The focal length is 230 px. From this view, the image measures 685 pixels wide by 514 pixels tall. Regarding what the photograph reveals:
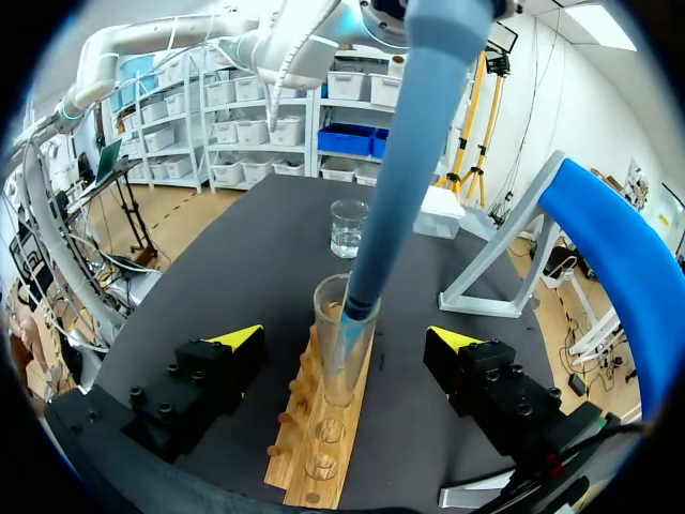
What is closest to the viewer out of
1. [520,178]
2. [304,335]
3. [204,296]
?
[304,335]

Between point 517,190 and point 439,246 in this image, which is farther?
point 517,190

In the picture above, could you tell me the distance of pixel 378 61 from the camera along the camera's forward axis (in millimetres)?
1368

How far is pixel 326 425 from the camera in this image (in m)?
0.167

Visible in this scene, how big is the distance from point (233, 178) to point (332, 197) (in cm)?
185.9

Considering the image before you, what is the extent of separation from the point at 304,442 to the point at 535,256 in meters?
0.369

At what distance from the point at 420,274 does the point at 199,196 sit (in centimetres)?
252.6

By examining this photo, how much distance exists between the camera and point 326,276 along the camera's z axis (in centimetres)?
35.5

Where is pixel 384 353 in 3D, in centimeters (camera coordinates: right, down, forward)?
(4.7, 12.9, 25.9)

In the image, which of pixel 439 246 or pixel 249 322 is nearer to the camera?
pixel 249 322

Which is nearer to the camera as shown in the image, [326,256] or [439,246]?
[326,256]

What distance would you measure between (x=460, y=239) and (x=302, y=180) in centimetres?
46.6

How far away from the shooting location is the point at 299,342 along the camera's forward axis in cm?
26.4

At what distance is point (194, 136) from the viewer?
207.3 centimetres

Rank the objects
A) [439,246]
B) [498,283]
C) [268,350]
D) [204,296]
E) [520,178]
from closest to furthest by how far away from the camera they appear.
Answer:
[268,350] → [204,296] → [498,283] → [439,246] → [520,178]

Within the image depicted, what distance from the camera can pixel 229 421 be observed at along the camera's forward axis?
0.168 meters

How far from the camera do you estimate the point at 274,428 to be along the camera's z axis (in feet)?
0.570

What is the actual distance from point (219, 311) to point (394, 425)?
0.894ft

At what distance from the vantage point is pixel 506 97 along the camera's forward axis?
55.00 inches

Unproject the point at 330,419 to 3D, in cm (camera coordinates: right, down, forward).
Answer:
(-1.6, 16.0, 17.0)

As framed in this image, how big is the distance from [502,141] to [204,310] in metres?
2.567

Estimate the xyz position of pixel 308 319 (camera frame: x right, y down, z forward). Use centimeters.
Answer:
(-5.2, 9.3, 29.1)

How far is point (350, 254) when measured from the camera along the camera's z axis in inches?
15.28
